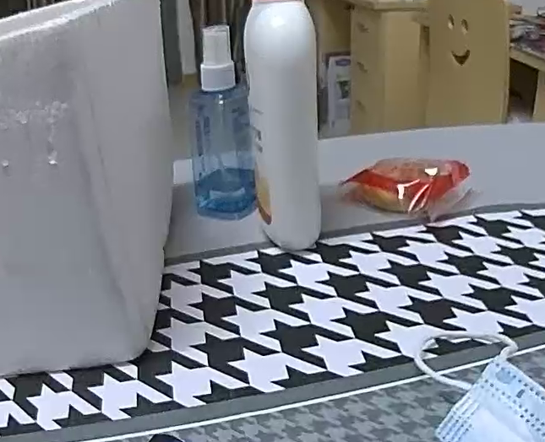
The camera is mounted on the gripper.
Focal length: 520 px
Please report how much more distance separates the camera from point (x=109, y=360) than from point (x=101, y=149). Give it in centimetres. Answer in JSON.
Answer: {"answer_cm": 3.9}
depth of point (x=84, y=405)
Give it in centimetres. Answer in JSON.
Answer: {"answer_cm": 22.7}
Tell me how far into the scene point (x=383, y=175) sits, measured from the camera. Give it in centimetres. Answer in JSON.
Answer: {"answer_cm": 35.2}
Based on this photo, what's the distance between point (x=537, y=8) and point (x=383, y=175) (centimetres)? Answer in JSON.
Answer: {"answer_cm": 168.2}
Work out which of point (x=280, y=91) and point (x=537, y=8) is closer to the camera. Answer in JSON.
Answer: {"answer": "point (x=280, y=91)"}
How far is point (x=339, y=23) from me, looking through this camera (centimetres)? Answer in JSON.
Answer: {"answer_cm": 243.7}
Measure point (x=109, y=360) to point (x=280, y=91), straight line. Give it in centimetres. Answer in JSON.
Answer: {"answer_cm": 16.2}
Find the distance between point (x=339, y=23) and point (x=84, y=405). Give it in centimetres. Answer in JSON.
Answer: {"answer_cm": 248.2}
